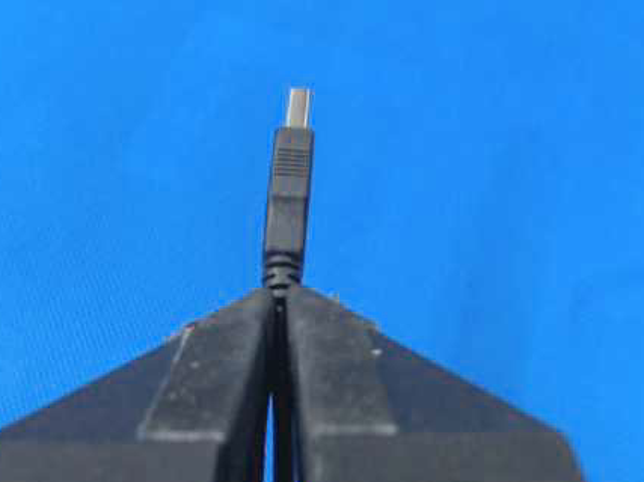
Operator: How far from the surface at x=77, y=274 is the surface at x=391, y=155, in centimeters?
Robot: About 9.7 centimeters.
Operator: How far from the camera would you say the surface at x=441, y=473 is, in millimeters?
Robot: About 76 millimeters.
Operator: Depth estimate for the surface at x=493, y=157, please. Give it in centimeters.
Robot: About 29.1 centimeters.
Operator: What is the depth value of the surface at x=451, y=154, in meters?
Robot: About 0.291 meters.
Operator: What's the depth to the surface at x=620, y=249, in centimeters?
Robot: About 27.7 centimeters.
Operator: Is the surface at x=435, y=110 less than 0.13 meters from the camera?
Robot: No.
